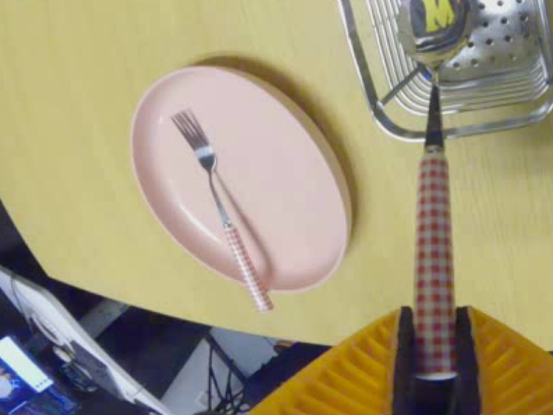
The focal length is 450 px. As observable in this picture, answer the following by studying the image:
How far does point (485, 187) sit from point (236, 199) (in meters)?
0.20

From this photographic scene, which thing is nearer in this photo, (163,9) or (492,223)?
(492,223)

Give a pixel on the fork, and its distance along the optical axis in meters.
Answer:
(220, 208), 0.370 meters

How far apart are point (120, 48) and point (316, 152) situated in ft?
0.74

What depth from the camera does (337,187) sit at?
11.02 inches

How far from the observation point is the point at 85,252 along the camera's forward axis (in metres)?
0.63

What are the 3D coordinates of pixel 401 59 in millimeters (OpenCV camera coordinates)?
(70, -98, 239)

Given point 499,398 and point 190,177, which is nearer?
point 499,398

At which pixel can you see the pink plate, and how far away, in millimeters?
[286,169], 322 millimeters

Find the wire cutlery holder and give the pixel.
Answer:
(523, 85)

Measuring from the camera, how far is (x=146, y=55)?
0.35 metres

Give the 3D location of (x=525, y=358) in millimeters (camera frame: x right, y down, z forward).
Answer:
(58, 48, 97)

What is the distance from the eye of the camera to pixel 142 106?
1.101 ft

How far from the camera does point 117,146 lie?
0.43 meters

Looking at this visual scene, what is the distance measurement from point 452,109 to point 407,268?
6.07 inches

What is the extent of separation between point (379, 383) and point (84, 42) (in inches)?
16.54

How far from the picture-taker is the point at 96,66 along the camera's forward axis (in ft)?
1.28

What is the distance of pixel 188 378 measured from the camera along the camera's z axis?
1975 millimetres

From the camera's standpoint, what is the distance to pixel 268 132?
0.31 meters

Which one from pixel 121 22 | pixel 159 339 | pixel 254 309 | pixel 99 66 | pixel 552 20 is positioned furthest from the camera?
pixel 159 339
